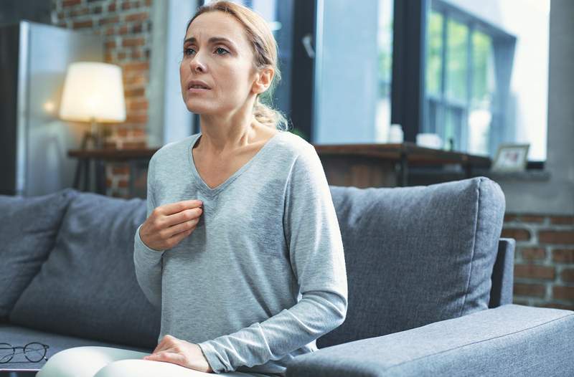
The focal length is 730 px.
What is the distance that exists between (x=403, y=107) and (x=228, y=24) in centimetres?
258

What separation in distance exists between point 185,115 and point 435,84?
1731mm

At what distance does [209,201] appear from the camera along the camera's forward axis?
151 cm

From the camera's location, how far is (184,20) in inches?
188

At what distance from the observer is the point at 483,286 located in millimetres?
1660

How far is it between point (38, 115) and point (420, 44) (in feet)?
7.69

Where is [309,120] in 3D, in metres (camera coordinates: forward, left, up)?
(4.30, -0.13, 0.40)

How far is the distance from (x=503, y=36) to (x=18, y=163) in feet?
9.44

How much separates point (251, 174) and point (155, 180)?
0.27 metres

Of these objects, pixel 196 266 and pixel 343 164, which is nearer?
pixel 196 266

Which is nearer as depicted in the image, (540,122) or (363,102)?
(540,122)

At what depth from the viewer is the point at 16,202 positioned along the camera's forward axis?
2.52m

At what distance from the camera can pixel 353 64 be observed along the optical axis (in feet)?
13.9

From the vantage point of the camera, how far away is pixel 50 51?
4.55 m

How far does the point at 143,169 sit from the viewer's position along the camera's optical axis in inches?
163

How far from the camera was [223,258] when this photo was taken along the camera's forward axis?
56.9 inches

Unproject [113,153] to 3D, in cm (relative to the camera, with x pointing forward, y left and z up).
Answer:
(409, 98, 20)

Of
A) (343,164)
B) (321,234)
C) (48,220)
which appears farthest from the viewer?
(343,164)

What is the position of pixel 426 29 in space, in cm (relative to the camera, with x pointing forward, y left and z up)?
(393, -75, 86)

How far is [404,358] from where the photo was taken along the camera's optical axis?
1138 mm

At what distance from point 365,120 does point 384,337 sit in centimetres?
301

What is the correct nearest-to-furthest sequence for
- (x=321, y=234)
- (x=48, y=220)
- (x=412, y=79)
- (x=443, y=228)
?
(x=321, y=234), (x=443, y=228), (x=48, y=220), (x=412, y=79)

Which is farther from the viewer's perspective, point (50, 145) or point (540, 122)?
point (50, 145)
